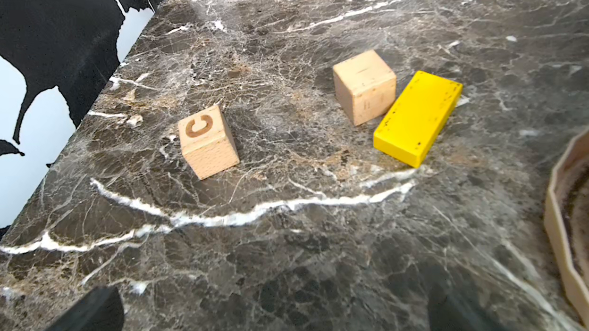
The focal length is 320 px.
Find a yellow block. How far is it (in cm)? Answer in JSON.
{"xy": [415, 119], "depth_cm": 18.6}
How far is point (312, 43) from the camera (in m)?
0.28
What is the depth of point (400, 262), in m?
0.15
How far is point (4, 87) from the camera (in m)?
0.28
